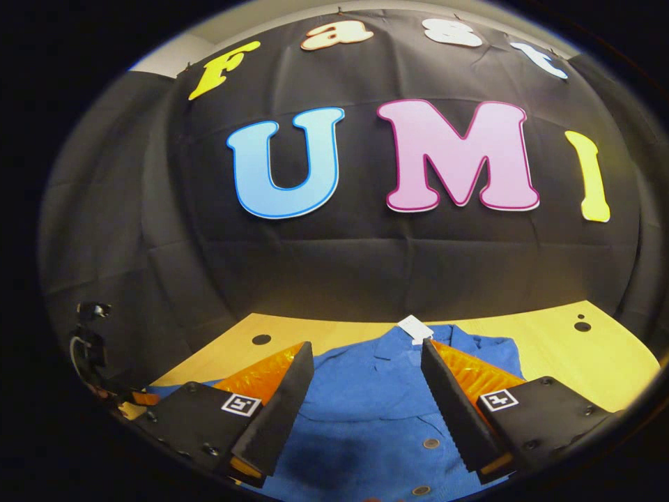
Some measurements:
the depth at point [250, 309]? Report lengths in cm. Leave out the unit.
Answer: 74.1
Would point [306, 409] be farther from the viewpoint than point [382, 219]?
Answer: no
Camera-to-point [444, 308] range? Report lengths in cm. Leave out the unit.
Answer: 52.8
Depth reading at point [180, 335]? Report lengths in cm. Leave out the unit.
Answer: 67.8
